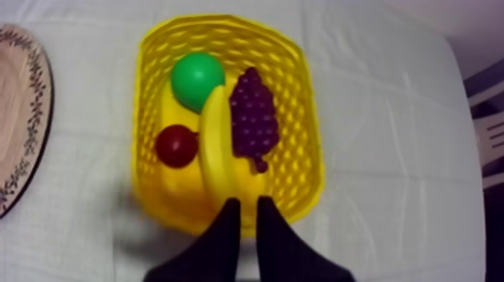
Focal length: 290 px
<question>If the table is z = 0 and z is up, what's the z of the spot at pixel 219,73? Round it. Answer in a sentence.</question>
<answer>It's 5 cm up.</answer>
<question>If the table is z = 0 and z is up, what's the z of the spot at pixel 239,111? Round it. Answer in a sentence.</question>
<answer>Its height is 4 cm.</answer>
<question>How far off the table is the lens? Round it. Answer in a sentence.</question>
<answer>The camera is at 34 cm.</answer>
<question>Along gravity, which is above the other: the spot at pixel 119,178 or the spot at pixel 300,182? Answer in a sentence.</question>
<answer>The spot at pixel 300,182 is higher.</answer>
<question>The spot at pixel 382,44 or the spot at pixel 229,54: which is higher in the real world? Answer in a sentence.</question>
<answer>The spot at pixel 229,54 is higher.</answer>
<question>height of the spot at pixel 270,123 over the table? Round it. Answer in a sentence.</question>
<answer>Its height is 5 cm.</answer>
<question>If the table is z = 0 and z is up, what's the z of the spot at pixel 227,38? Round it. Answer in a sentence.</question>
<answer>Its height is 6 cm.</answer>
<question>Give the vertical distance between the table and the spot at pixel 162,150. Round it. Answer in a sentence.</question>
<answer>Its height is 3 cm.</answer>
